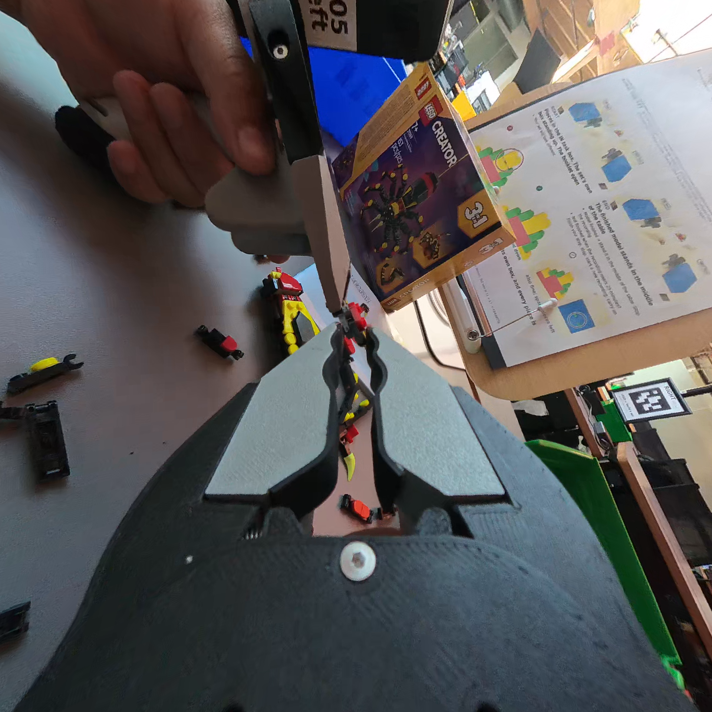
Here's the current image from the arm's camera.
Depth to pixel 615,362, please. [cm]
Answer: 29.2 cm.
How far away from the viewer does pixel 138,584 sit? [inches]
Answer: 2.0 in.
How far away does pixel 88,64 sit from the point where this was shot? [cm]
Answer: 13.3 cm.
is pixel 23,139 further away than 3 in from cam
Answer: Yes.
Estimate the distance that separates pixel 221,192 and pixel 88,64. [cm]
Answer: 8.0 cm.
